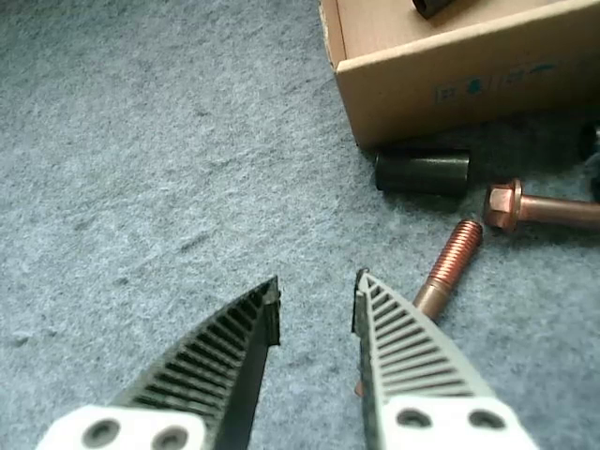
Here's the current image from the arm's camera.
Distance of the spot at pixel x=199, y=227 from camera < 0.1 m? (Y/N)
N.
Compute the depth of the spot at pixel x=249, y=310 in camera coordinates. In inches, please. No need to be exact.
Estimated at 4 in.
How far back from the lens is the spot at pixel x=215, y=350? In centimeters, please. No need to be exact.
I'd estimate 10 cm.
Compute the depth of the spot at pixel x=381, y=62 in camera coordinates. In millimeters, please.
Close to 135 mm.
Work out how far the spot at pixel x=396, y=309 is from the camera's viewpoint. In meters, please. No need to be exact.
I'd estimate 0.11 m.
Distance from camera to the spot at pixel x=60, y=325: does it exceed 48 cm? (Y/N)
N.
